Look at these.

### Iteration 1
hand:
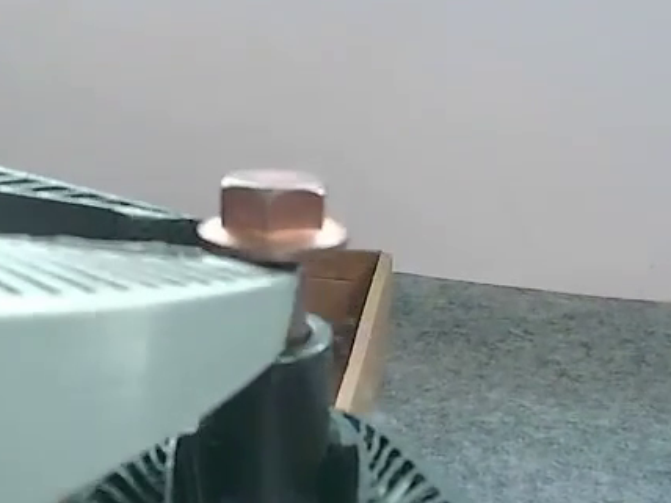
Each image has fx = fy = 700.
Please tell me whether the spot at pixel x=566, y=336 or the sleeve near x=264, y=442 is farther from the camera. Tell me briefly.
The spot at pixel x=566, y=336 is farther.
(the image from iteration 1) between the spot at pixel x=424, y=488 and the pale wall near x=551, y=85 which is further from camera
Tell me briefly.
The pale wall near x=551, y=85, by depth.

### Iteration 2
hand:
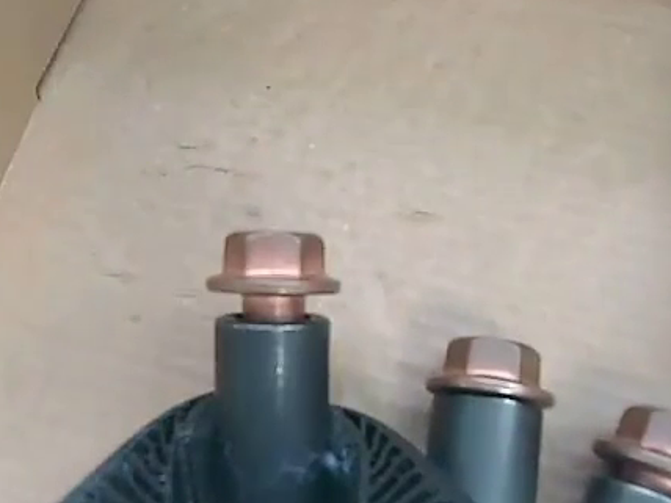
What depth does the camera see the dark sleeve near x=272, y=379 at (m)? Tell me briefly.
Maybe 0.104 m.
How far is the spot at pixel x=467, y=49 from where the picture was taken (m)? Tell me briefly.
About 0.166 m from the camera.
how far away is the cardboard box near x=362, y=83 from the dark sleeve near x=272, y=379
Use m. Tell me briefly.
About 0.088 m.
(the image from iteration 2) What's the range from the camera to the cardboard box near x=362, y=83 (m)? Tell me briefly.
Roughly 0.168 m from the viewpoint.
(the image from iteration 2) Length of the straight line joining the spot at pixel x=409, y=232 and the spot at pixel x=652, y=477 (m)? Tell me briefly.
It comes to 0.068 m.
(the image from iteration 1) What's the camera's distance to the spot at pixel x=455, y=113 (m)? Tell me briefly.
0.430 m.
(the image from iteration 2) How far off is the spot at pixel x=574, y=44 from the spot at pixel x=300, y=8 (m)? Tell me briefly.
0.067 m or so.
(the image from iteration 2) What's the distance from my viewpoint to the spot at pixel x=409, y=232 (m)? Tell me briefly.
Roughly 0.154 m.
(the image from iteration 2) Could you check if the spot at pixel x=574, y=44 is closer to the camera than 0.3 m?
yes
